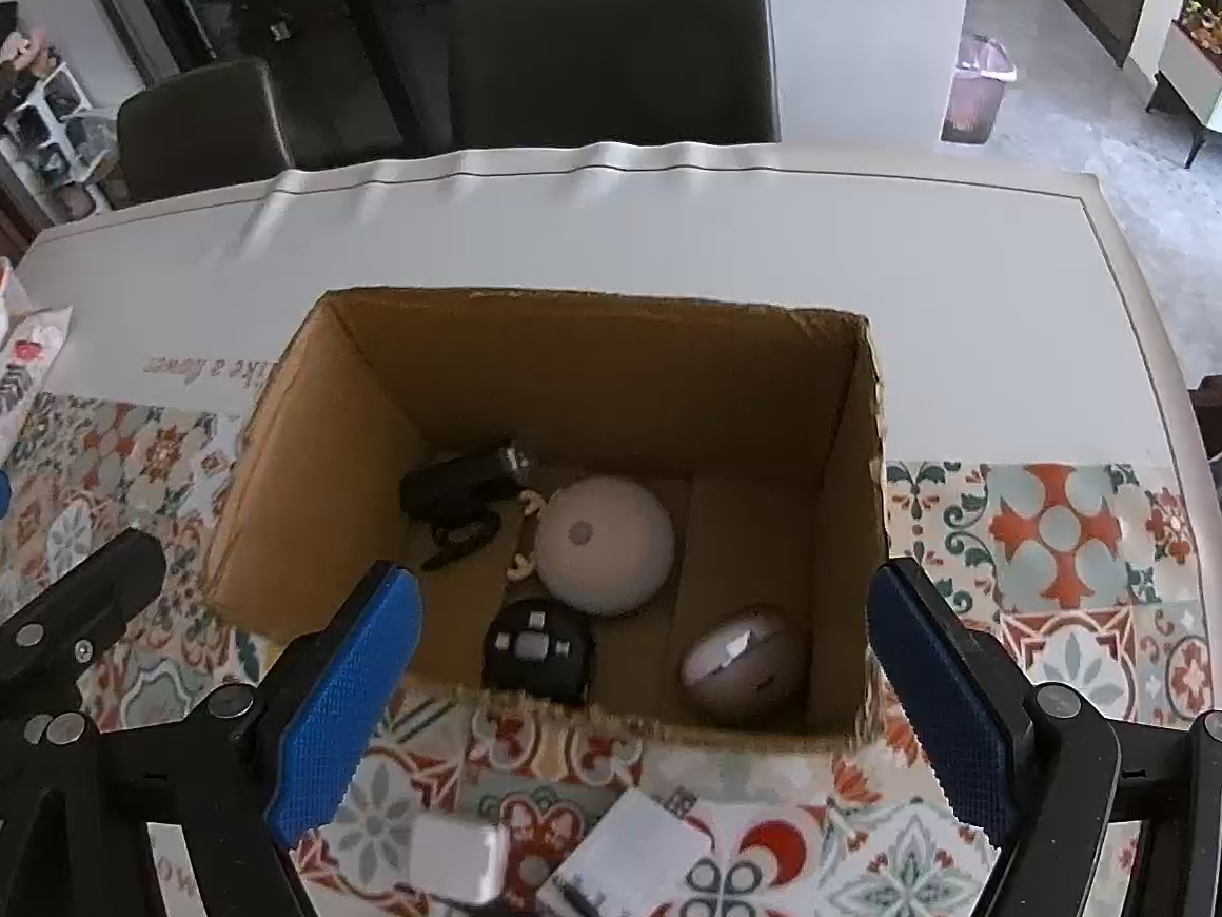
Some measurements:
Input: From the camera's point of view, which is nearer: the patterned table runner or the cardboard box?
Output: the cardboard box
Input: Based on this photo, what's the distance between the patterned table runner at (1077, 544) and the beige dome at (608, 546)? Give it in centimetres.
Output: 27 centimeters
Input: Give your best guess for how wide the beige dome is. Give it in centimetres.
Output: 7 centimeters
